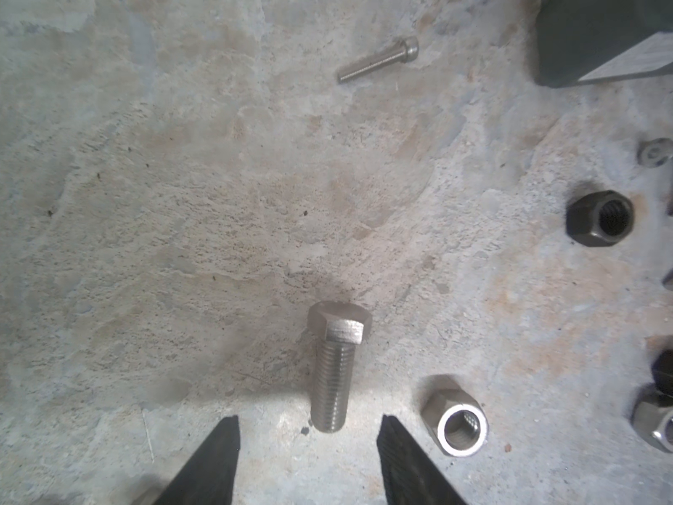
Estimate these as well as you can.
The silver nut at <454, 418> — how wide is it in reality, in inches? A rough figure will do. 1
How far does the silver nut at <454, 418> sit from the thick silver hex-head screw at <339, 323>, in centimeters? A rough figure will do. 7
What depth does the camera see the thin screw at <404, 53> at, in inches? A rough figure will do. 5
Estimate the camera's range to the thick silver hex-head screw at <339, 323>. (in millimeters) 117
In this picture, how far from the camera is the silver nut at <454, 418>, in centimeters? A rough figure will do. 13
